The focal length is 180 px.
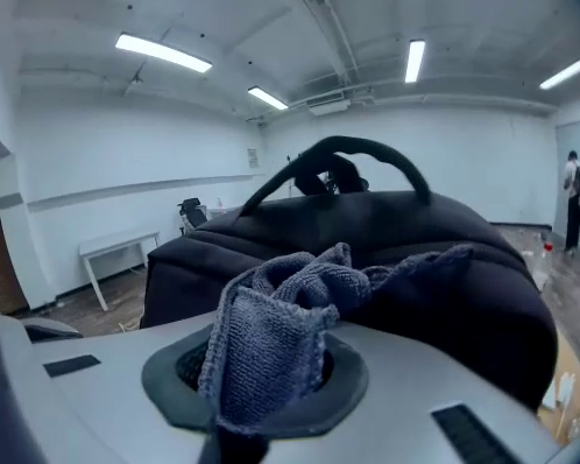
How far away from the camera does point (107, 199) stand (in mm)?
1783

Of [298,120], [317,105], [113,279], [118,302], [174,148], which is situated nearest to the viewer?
[118,302]

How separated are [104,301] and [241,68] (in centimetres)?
418.6

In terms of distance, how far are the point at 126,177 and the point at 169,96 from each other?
174.4 cm

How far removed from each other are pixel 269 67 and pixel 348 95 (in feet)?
6.002

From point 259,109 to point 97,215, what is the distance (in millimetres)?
4377

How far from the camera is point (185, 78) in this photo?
6.986ft

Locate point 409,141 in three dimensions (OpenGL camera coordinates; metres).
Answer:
(2.701, 1.912, -3.333)

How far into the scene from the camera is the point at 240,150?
417.0 cm

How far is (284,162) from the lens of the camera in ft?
15.963

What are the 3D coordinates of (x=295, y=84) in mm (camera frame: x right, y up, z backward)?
(233, 3278, -3230)

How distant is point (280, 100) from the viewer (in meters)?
2.938

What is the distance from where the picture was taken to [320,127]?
4.144m

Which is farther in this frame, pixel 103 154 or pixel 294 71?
pixel 294 71

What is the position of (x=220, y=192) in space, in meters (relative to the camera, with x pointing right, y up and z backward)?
(-1.595, 0.906, -3.802)

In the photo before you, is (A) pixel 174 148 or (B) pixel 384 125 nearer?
(A) pixel 174 148

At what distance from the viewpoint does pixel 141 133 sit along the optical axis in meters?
2.029

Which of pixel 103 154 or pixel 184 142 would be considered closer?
pixel 103 154

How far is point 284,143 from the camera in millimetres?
4704

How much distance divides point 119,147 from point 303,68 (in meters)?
3.644

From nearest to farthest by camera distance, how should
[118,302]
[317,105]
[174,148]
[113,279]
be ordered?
[118,302] < [113,279] < [174,148] < [317,105]

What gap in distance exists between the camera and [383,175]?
3.784 meters

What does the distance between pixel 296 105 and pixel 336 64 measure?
1.391 meters
